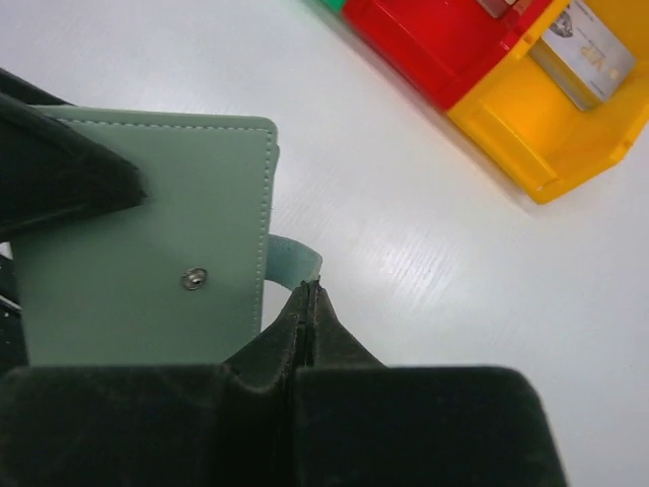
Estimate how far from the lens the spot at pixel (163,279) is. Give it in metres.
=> 0.13 m
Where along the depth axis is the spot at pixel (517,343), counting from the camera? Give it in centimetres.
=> 38 cm
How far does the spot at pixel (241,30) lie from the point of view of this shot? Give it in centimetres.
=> 34 cm
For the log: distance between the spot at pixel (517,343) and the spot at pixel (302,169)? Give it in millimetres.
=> 260 mm
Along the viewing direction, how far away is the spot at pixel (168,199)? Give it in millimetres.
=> 119 mm
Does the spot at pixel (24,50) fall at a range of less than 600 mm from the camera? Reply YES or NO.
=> YES
